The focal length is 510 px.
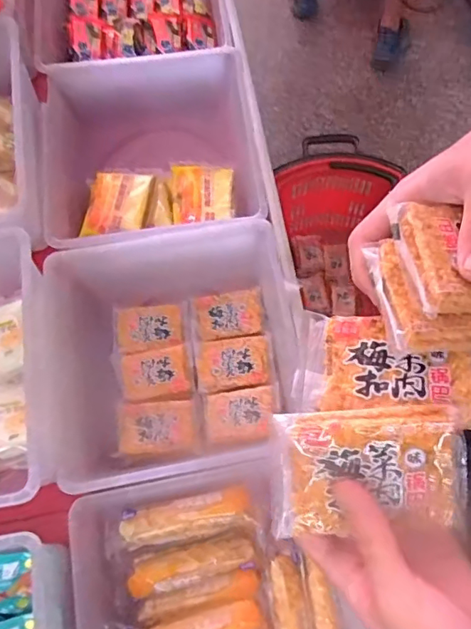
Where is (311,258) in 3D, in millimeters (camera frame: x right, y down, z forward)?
(222, -162, 1462)

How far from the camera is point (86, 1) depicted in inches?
36.73

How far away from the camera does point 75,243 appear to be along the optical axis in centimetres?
68.3

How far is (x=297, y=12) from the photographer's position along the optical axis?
6.237 feet

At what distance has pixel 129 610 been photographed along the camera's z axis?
0.638 metres

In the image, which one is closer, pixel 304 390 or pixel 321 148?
pixel 304 390

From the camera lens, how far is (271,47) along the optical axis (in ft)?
6.031

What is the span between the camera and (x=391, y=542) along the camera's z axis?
26.9 cm

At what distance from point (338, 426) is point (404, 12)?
73.98 inches

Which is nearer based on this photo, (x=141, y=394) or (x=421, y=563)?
(x=421, y=563)

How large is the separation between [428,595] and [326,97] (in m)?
1.839

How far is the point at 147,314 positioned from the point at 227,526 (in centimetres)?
31.5

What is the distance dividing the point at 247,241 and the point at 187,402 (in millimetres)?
235

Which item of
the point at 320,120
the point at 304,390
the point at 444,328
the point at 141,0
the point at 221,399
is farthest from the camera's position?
the point at 320,120

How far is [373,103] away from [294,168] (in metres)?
0.671

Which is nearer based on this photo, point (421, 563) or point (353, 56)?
point (421, 563)

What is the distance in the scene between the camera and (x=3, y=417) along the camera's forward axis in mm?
629

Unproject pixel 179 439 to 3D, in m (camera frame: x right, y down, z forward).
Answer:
(-0.073, 0.166, 0.687)

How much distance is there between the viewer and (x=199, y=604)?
614 mm

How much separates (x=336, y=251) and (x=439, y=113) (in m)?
0.740

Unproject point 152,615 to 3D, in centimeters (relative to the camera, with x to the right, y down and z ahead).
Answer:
(-9.8, 35.8, 61.9)

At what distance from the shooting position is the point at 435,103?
5.815 ft

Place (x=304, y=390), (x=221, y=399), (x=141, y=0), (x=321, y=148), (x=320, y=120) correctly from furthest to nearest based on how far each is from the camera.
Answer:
(x=320, y=120) > (x=321, y=148) > (x=141, y=0) > (x=221, y=399) > (x=304, y=390)
